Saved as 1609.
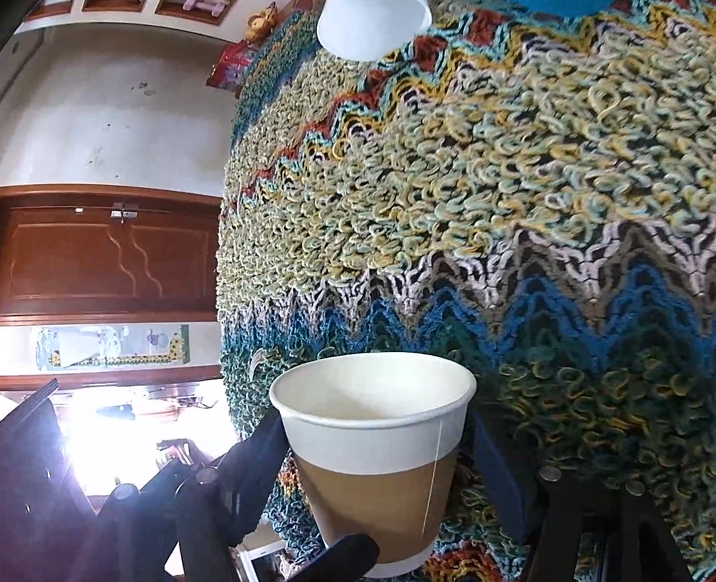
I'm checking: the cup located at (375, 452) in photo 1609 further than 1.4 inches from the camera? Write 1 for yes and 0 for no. 1
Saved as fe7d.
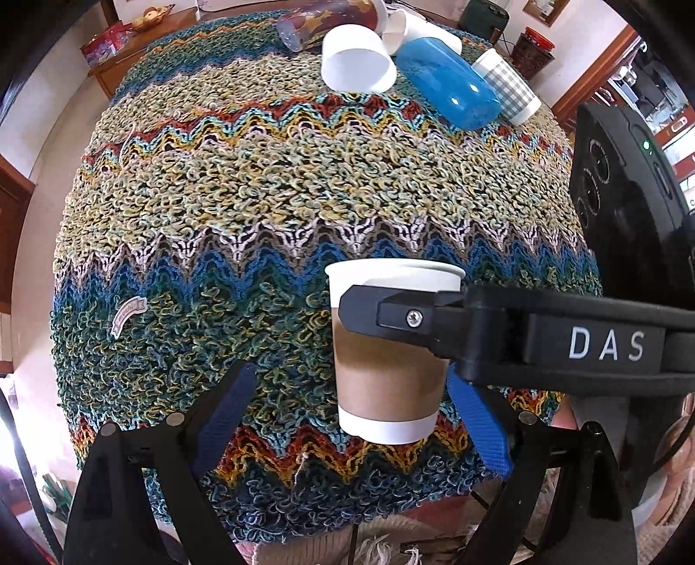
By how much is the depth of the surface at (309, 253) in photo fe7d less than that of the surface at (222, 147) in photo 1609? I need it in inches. 73.6 inches
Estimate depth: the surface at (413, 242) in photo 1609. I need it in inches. 4.0 inches
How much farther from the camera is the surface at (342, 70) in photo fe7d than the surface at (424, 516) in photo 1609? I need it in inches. 4.0 inches
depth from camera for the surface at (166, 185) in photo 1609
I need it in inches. 69.2 inches
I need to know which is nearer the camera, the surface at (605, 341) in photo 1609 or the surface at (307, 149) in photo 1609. the surface at (605, 341) in photo 1609
